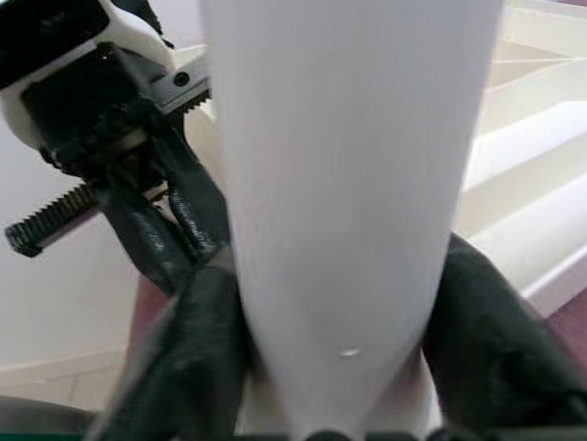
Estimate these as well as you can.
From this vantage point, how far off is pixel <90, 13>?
122 mm
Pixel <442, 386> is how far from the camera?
67 mm
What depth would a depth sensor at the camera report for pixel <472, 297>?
64 mm
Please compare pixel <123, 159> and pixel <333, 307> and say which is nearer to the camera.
pixel <333, 307>
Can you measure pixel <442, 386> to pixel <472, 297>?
16 mm
